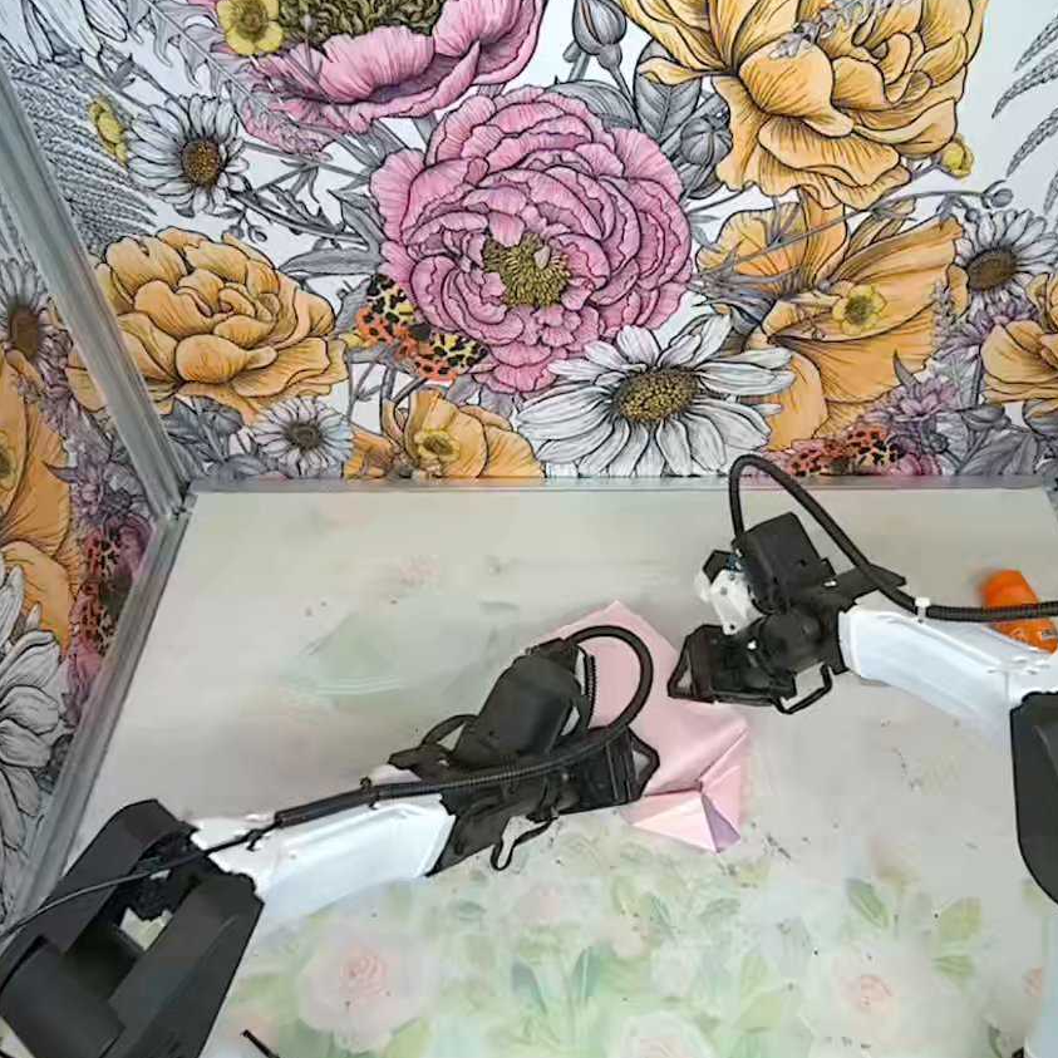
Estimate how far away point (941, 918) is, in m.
0.879
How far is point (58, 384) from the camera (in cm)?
103.4
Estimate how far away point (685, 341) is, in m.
1.124
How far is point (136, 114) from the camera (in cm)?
92.1
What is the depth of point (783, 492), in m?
0.744
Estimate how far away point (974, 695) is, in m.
0.598
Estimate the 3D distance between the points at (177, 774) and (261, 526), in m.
0.371
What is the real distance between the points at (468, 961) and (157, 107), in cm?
85.8
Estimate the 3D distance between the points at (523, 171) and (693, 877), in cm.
72.3
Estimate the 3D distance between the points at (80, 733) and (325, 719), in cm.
28.5
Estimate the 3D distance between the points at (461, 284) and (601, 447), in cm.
28.9
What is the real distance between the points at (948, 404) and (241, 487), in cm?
93.5
